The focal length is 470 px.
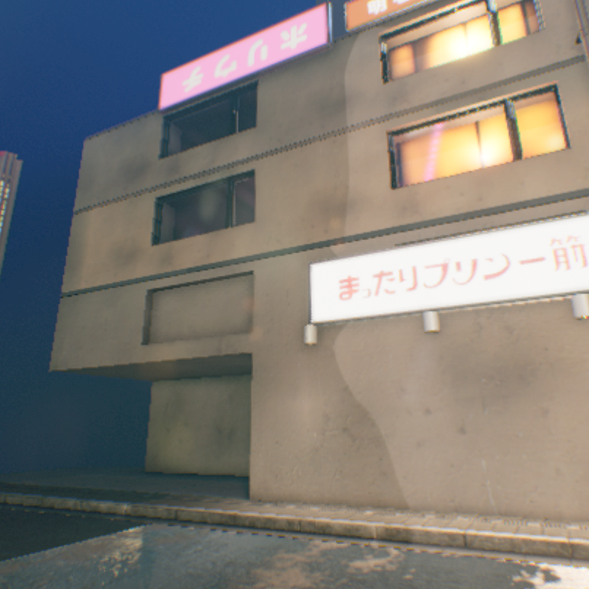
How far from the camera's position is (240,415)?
1659 cm

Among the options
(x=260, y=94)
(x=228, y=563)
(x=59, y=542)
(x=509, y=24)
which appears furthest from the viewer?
(x=260, y=94)

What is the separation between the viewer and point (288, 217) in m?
12.1

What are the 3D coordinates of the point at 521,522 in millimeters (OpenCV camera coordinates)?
(3669, 3673, 7743)

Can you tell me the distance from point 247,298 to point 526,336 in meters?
6.71

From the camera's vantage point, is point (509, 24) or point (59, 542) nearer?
point (59, 542)

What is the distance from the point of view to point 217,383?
17.4 metres

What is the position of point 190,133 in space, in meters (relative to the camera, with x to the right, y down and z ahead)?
(-3.56, -5.53, 15.77)

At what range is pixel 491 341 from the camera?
29.8 ft

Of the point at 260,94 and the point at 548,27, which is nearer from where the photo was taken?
the point at 548,27

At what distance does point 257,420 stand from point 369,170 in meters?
6.53

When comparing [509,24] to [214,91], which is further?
[214,91]

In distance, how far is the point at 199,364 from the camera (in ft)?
45.8

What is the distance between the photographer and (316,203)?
1174 cm

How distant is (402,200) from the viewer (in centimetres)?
1063

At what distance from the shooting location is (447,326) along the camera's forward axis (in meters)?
9.53

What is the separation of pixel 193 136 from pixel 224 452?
10.9 metres

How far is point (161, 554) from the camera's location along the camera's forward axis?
23.0 ft

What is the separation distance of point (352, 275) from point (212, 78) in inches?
331

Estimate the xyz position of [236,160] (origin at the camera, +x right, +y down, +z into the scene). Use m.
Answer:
(-1.71, -3.93, 13.40)

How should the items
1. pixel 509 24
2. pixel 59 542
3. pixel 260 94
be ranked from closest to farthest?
pixel 59 542, pixel 509 24, pixel 260 94

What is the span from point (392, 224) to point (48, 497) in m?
10.3

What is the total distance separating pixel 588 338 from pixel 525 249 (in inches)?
76.0
